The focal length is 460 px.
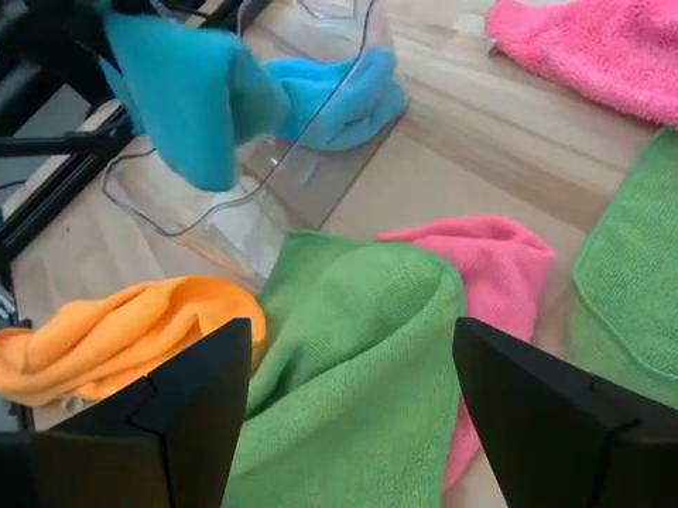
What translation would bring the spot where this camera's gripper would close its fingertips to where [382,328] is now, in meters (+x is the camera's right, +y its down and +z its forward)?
(0.020, 0.025, 0.166)

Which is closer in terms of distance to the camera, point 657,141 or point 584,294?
point 584,294

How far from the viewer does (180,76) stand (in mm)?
268

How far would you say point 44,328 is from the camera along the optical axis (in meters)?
0.416

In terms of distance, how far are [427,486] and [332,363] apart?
3.32 inches

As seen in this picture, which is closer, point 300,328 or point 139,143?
point 300,328

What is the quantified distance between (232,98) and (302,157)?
170 millimetres

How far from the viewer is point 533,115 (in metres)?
0.356

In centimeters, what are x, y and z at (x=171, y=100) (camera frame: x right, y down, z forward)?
(-10.4, -9.5, 27.8)

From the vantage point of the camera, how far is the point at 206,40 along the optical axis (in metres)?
0.263

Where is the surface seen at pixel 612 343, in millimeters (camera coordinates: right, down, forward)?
(137, 45, 235)

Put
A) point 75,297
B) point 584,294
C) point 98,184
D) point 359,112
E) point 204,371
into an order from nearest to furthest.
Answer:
point 204,371 → point 584,294 → point 359,112 → point 75,297 → point 98,184

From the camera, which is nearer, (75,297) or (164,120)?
(164,120)

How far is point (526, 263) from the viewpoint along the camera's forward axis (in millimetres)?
266

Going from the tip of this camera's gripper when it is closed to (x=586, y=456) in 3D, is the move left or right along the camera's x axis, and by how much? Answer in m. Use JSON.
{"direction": "right", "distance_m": 0.030}

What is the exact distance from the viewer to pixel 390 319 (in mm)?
274

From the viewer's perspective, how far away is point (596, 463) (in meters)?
0.063

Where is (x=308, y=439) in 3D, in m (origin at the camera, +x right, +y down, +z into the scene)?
(-0.018, 0.109, 0.267)

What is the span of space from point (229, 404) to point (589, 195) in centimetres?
29.4

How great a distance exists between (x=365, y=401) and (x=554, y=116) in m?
0.250

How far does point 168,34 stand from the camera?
0.268 metres

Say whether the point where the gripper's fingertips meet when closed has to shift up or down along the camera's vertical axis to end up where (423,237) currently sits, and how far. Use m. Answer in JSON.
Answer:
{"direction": "up", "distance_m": 0.030}

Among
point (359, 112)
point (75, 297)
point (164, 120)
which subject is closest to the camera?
point (164, 120)

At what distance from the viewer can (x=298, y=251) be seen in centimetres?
37.3

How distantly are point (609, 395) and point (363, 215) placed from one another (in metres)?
0.315

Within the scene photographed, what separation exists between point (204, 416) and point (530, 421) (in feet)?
0.177

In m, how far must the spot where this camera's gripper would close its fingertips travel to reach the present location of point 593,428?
0.055
